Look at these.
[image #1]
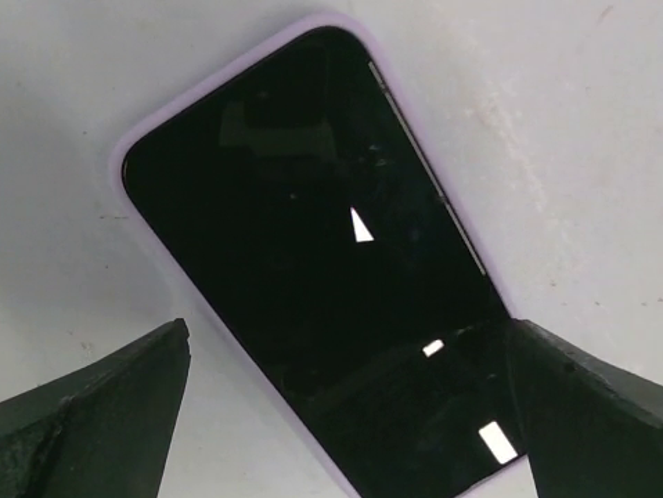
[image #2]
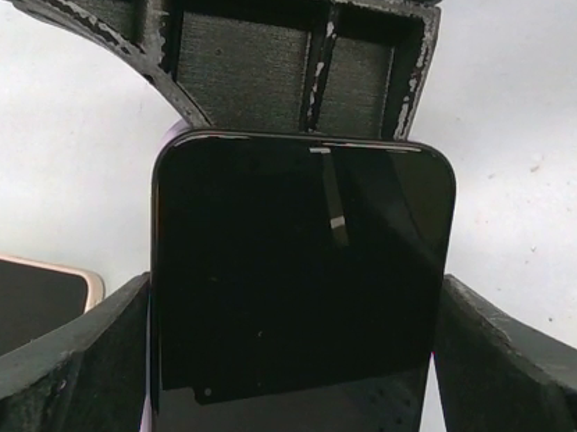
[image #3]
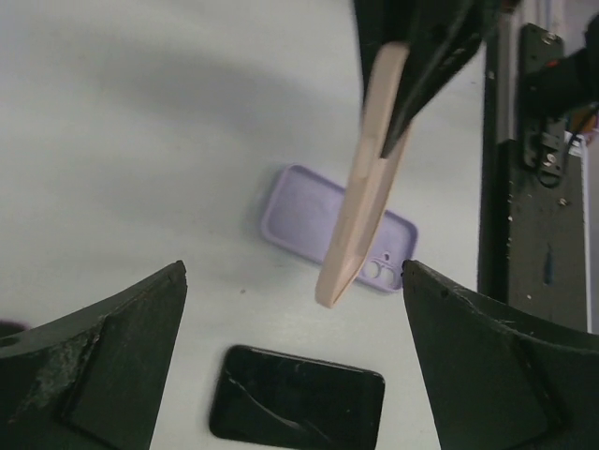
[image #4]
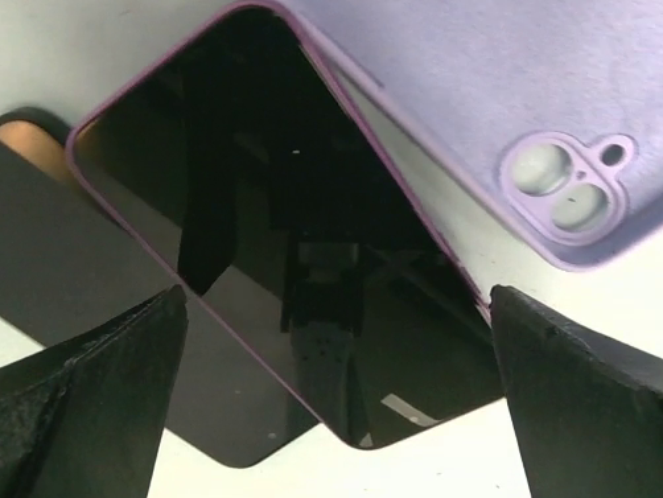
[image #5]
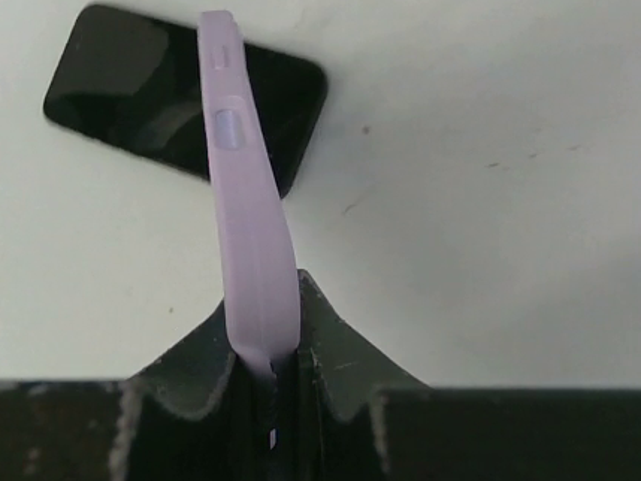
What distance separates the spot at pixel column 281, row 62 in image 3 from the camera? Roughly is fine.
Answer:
It's 355 mm away.
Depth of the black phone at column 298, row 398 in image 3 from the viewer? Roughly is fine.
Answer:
It's about 301 mm away.
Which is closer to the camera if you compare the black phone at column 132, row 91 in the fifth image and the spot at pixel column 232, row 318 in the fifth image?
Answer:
It looks like the spot at pixel column 232, row 318 in the fifth image is nearer.
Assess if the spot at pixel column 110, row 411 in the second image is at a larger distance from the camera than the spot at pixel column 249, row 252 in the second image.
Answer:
No.
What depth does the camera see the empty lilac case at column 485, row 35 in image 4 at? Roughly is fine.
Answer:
I'd estimate 127 mm.
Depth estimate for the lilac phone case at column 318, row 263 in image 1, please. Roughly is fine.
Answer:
Around 147 mm.
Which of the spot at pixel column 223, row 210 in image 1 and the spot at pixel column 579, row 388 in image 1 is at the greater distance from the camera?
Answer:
The spot at pixel column 223, row 210 in image 1.
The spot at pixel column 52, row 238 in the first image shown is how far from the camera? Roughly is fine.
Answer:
Estimated at 143 mm.
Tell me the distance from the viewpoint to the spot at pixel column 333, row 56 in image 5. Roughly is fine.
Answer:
The camera is 275 mm from the spot at pixel column 333, row 56 in image 5.
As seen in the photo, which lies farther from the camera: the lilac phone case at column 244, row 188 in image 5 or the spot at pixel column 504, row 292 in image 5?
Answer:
My answer is the spot at pixel column 504, row 292 in image 5.
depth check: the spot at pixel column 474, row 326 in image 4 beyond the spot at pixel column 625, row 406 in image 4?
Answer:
Yes.
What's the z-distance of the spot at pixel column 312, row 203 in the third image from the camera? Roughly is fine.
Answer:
The depth is 340 mm.
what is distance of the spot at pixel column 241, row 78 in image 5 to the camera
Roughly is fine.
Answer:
140 mm.
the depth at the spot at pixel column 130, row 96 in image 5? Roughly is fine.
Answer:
The spot at pixel column 130, row 96 in image 5 sits about 291 mm away.
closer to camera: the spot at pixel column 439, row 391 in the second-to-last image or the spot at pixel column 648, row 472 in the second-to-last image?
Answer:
Looks like the spot at pixel column 648, row 472 in the second-to-last image.
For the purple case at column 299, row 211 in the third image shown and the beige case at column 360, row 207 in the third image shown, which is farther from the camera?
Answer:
The purple case, by depth.
